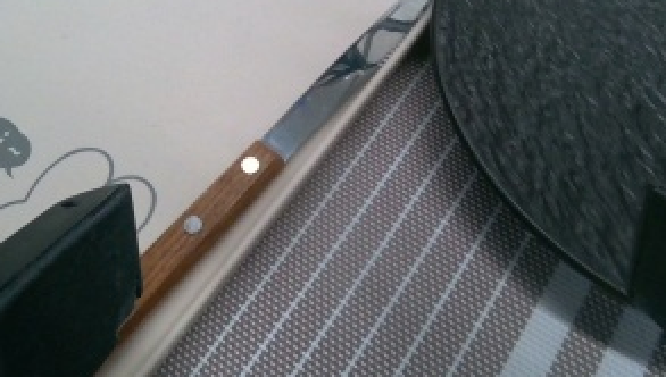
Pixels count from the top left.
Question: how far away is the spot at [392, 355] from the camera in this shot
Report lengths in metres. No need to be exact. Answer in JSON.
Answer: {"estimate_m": 0.15}

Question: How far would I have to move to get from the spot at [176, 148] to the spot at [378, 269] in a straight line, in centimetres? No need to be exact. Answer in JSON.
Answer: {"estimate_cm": 9}

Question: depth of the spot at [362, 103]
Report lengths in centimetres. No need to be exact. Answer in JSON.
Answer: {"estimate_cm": 18}

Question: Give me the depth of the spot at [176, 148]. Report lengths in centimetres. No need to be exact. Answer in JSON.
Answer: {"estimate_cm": 18}

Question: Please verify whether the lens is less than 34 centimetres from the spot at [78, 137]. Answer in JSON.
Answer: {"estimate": true}

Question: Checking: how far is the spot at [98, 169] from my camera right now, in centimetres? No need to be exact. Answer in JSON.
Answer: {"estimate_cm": 18}

